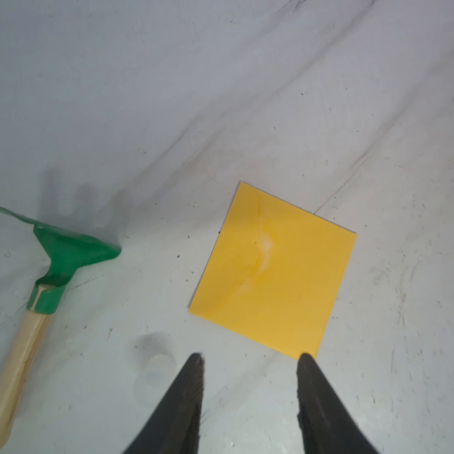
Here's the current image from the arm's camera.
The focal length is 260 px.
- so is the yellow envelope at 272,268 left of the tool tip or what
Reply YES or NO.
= NO
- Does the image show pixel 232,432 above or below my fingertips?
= below
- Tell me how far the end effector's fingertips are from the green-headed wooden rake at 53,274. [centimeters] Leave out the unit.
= 18.9
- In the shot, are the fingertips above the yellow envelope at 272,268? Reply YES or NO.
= NO
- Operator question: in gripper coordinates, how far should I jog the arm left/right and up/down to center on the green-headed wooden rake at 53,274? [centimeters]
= 15.7 to the left / 3.6 down
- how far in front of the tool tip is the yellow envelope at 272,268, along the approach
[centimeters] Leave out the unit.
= 11.4
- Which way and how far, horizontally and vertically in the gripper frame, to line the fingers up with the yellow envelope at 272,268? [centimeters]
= 1.7 to the right / 4.1 down
